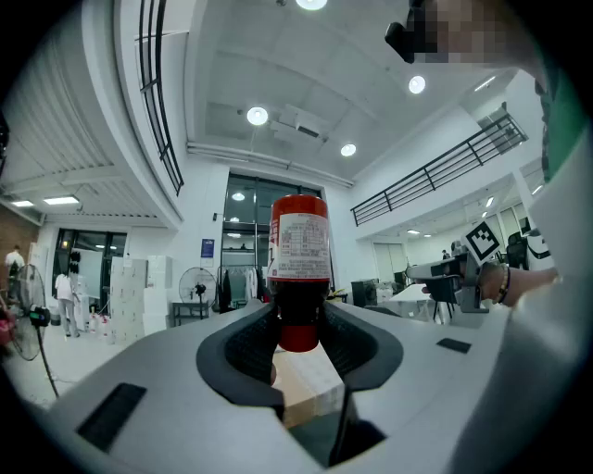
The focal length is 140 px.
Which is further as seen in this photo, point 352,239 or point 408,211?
point 352,239

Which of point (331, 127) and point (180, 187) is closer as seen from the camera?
point (180, 187)

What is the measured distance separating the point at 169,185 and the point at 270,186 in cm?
336.3

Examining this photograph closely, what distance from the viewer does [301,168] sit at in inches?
191.24

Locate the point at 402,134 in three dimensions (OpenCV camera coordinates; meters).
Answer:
(4.092, -3.891, 3.934)

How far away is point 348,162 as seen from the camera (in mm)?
5666

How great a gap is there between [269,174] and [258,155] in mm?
751

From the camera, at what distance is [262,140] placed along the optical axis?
4.38 metres

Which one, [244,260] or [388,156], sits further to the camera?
[388,156]

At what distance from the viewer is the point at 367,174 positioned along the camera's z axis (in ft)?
17.67

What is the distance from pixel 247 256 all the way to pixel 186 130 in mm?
4025

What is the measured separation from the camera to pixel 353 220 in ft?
19.05

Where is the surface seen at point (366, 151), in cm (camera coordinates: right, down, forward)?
(292.1, -351.2, 498.6)

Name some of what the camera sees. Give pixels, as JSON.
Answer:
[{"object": "small bottle", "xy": [299, 264]}]

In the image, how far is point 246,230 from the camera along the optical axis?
3.97m

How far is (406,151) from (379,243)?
428.9 centimetres

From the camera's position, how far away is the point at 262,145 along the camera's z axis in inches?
179.46

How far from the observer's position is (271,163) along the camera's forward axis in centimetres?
443.1
